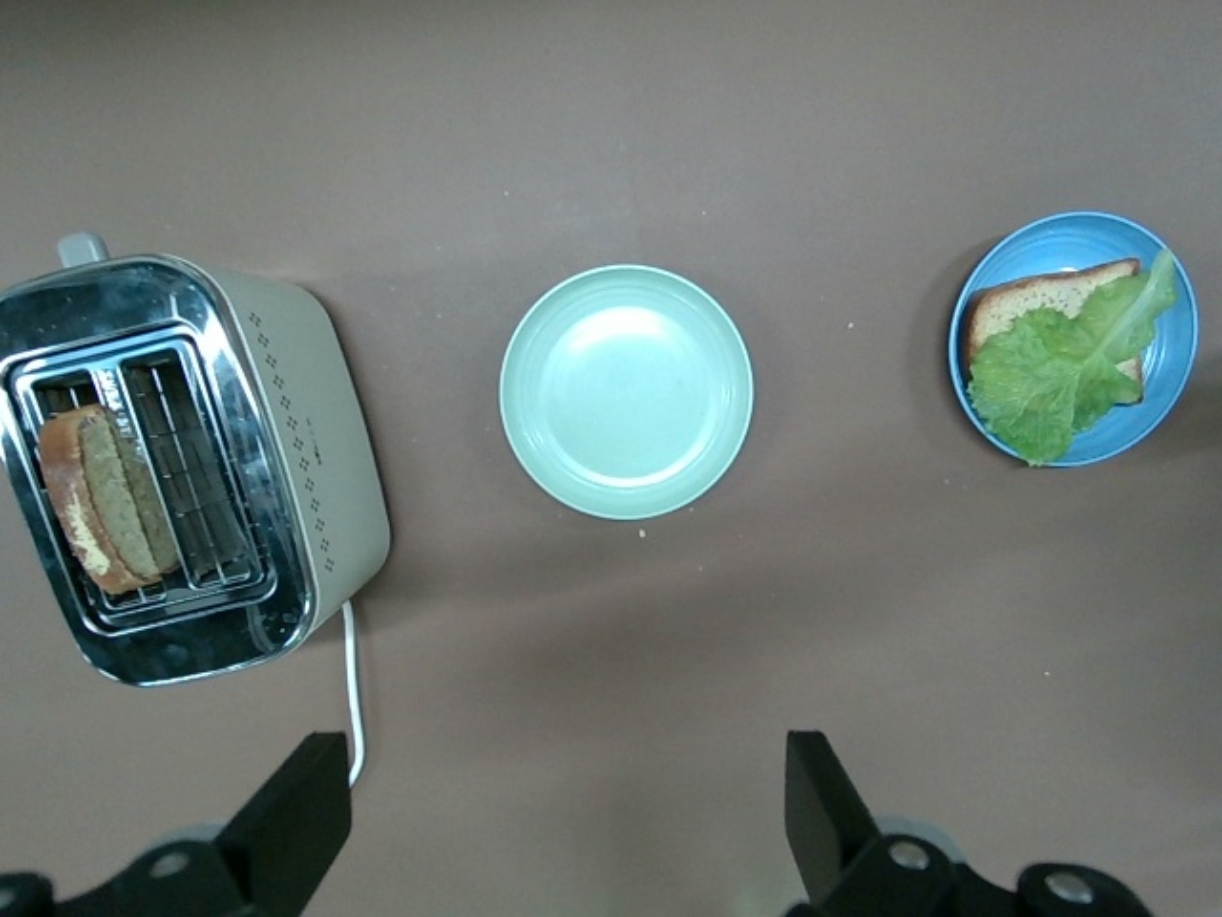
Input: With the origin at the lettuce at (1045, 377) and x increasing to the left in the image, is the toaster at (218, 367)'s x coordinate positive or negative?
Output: positive
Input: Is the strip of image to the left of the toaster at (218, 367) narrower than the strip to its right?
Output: yes
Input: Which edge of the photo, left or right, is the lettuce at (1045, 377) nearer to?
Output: right
